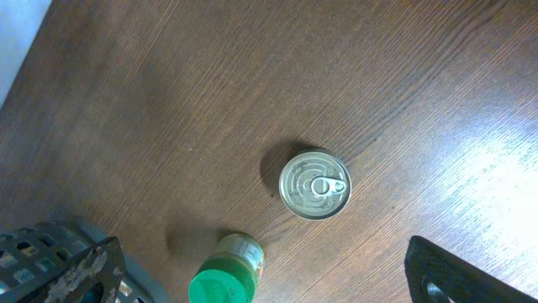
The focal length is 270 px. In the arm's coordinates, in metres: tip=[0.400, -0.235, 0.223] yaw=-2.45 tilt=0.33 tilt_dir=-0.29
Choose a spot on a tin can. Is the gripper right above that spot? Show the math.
Tin can: at (314, 183)
Going straight down, the gripper lands at: (303, 155)
Gap right in the picture ≈ 0.013 m
Gap up in the picture ≈ -0.030 m
Picture right, in the arm's axes = (cos(yaw), sin(yaw)) = (cos(-2.45), sin(-2.45)) = (-0.770, -0.638)
Picture up, in the arm's axes = (-sin(yaw), cos(yaw)) = (0.638, -0.770)
Move = gap right × picture right + gap up × picture up = 0.013 × (-0.770, -0.638) + (-0.030) × (0.638, -0.770) = (-0.029, 0.015) m
Target = tip + move = (0.400, -0.235) + (-0.029, 0.015) = (0.371, -0.220) m
Distance to move = √((-0.029)² + 0.015²) = 0.033 m
Lined up (within 0.02 m)? 0.033 ≥ 0.02, so no
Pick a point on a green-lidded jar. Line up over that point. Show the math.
Green-lidded jar: at (224, 282)
Going straight down, the gripper lands at: (303, 155)
Gap right in the picture ≈ -0.072 m
Gap up in the picture ≈ -0.125 m
Picture right, in the arm's axes = (cos(yaw), sin(yaw)) = (cos(-2.45), sin(-2.45)) = (-0.770, -0.638)
Picture up, in the arm's axes = (-sin(yaw), cos(yaw)) = (0.638, -0.770)
Move = gap right × picture right + gap up × picture up = -0.072 × (-0.770, -0.638) + (-0.125) × (0.638, -0.770) = (-0.024, 0.142) m
Target = tip + move = (0.400, -0.235) + (-0.024, 0.142) = (0.376, -0.093) m
Distance to move = √((-0.024)² + 0.142²) = 0.144 m
Lined up already (within 0.02 m)? 0.144 ≥ 0.02, so no
